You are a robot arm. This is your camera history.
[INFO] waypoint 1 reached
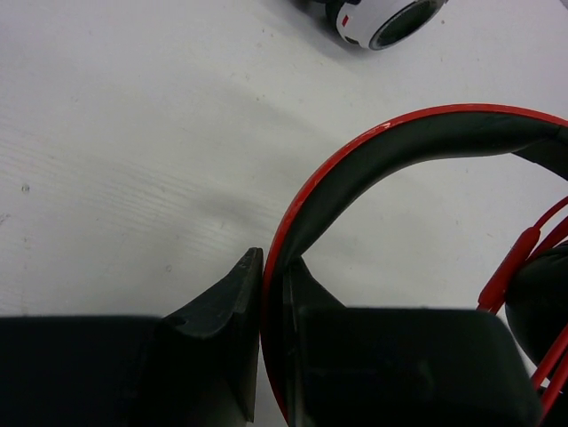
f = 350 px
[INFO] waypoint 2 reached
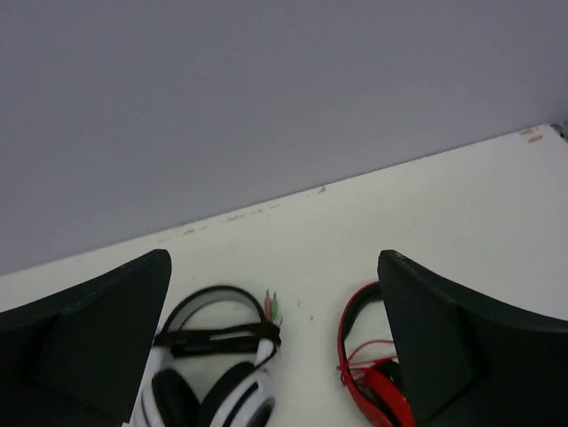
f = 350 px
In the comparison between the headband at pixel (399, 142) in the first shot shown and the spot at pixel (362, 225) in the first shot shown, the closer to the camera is the headband at pixel (399, 142) in the first shot shown.
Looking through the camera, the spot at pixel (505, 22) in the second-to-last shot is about 0.46 m away.
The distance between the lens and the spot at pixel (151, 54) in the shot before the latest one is 0.23 m.
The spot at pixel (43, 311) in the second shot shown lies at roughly 0.08 m from the camera.
